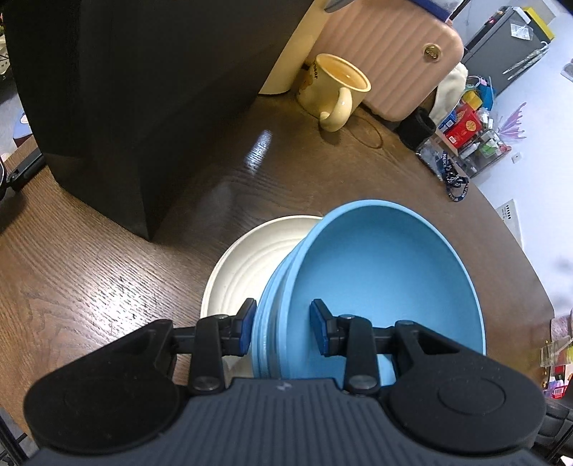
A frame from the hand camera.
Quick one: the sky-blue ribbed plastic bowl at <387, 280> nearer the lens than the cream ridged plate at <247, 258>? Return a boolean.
true
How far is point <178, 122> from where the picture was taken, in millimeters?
145 mm
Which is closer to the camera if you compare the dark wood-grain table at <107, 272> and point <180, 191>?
the dark wood-grain table at <107, 272>
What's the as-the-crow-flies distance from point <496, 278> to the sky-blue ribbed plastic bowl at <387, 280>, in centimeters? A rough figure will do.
45 cm
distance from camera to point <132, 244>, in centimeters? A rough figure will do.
21 cm
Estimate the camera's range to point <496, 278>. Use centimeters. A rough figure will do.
43 cm
